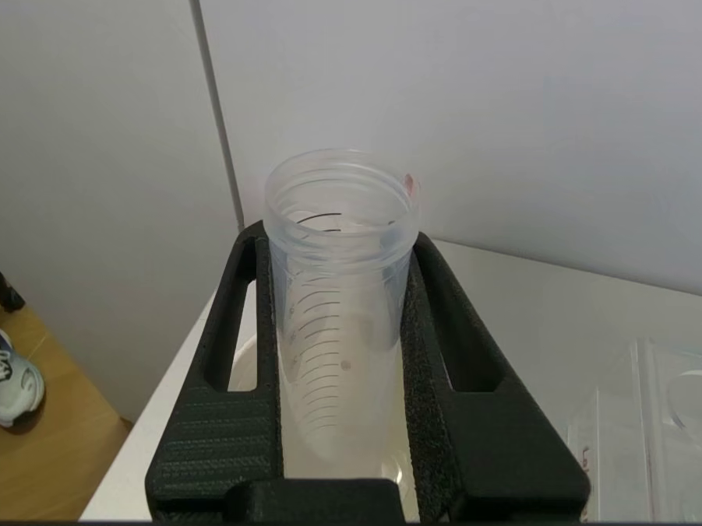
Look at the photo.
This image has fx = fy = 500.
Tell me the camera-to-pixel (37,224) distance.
I'd say 54.4 centimeters.
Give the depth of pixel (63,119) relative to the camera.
Depth: 38.2 centimeters.
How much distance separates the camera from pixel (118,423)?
Close to 102.2 centimeters.
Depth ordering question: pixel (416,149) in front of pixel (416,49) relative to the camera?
no
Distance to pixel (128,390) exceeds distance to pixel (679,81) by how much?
63.4 centimeters farther.
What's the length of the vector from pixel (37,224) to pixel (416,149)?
47.2 centimeters
